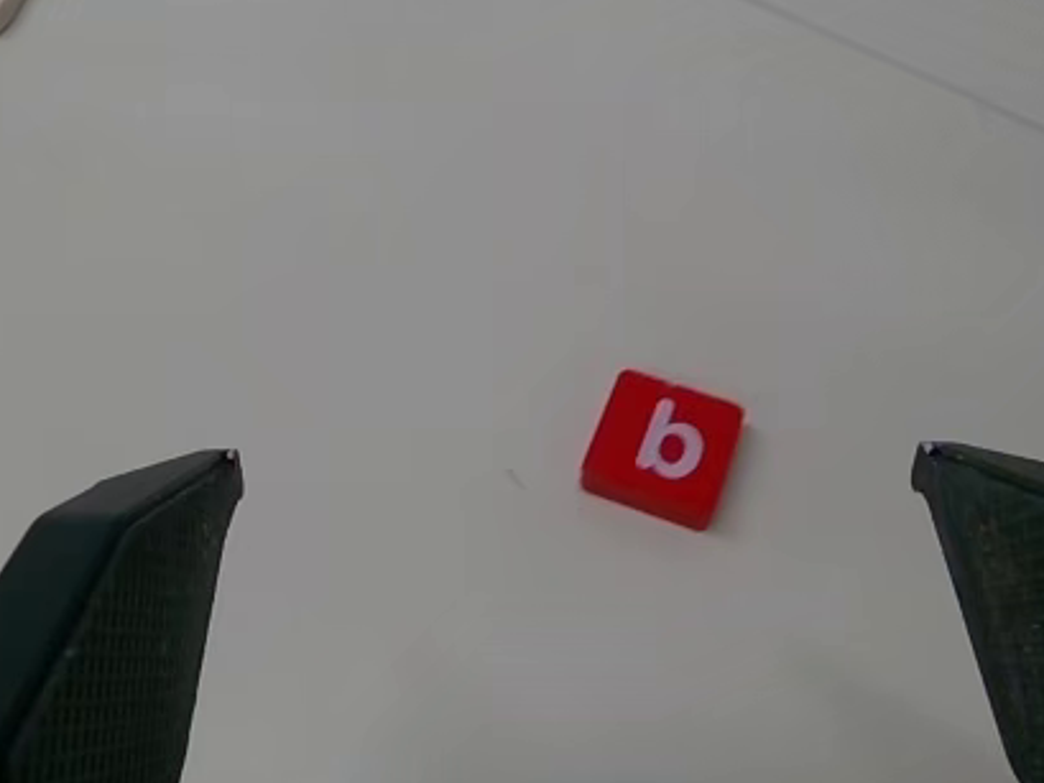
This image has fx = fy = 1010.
What gripper opening do I need for the red block at (664, 437)?
Approx. 2.9 centimeters.
Camera distance of the red block at (664, 437)?
Approx. 21.5 centimeters.
